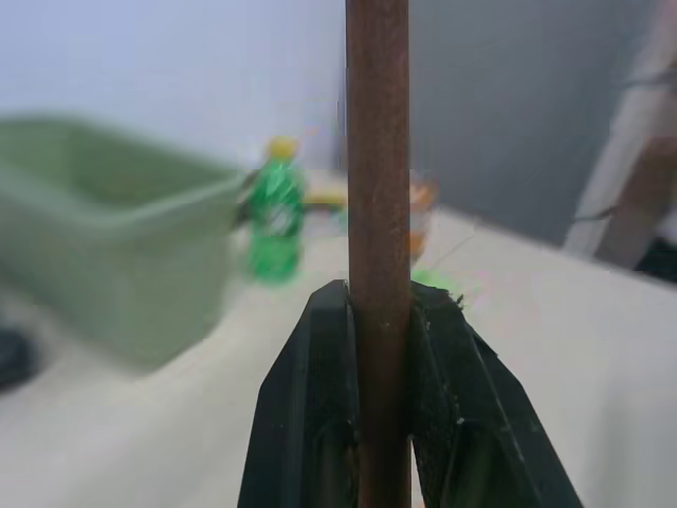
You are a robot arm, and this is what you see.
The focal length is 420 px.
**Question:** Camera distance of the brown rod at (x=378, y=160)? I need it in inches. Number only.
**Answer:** 2.8

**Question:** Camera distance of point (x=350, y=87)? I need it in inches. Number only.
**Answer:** 2.9

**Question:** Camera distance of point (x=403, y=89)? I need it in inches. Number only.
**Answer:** 2.8

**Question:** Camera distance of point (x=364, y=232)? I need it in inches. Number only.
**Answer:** 2.9

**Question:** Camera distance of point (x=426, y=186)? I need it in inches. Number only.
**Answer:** 20.1

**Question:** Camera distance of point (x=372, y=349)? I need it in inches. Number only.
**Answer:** 3.1

